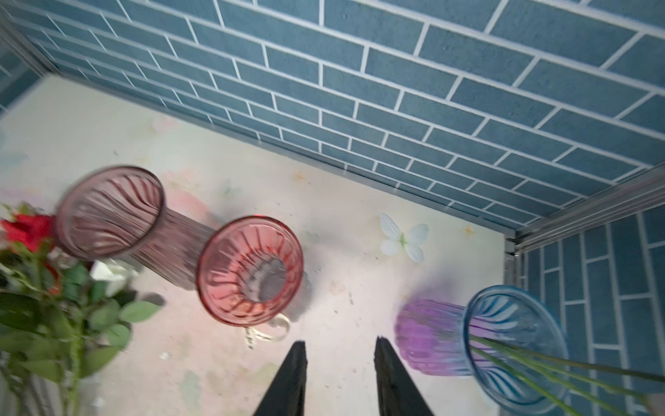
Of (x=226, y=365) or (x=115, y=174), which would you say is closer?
(x=115, y=174)

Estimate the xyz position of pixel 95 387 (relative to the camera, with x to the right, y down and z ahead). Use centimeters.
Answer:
(-36.7, 23.7, 35.1)

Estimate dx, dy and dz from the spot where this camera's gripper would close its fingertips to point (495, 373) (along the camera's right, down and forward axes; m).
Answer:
(0.148, 0.085, 0.123)

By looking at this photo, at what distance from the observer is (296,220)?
0.48 meters

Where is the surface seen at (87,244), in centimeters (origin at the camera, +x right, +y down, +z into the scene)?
(-24.7, 2.4, 22.9)

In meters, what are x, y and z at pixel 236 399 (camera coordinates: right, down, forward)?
(-0.158, 0.263, 0.362)

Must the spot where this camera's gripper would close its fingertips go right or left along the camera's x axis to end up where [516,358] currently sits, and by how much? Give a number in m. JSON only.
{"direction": "right", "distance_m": 0.174}

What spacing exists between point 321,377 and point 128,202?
1.156 feet

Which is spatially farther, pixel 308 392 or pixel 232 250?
pixel 308 392

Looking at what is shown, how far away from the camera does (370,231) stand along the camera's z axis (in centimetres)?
48.1

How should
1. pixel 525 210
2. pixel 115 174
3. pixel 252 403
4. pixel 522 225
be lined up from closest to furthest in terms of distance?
pixel 115 174
pixel 252 403
pixel 525 210
pixel 522 225

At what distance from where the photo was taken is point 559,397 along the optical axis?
19.8cm

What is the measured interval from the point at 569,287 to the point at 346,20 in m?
0.54

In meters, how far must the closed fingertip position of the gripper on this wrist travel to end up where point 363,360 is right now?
0.35

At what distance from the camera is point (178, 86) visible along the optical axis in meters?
0.49

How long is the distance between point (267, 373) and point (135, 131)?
0.56 meters

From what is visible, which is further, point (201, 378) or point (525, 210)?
point (525, 210)

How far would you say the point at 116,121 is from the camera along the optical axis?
52.9cm

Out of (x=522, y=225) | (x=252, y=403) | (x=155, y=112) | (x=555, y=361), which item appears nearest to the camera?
(x=555, y=361)

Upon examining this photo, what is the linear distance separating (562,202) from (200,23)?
2.199 ft

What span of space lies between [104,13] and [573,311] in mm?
925

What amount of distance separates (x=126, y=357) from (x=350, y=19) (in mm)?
565

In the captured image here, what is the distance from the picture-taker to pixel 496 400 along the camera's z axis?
198 millimetres

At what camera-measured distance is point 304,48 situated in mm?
338

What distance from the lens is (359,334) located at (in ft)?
1.35

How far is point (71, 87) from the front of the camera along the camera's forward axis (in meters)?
0.55

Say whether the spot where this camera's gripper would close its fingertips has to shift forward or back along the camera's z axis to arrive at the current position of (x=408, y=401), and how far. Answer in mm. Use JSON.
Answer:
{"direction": "back", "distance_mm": 31}
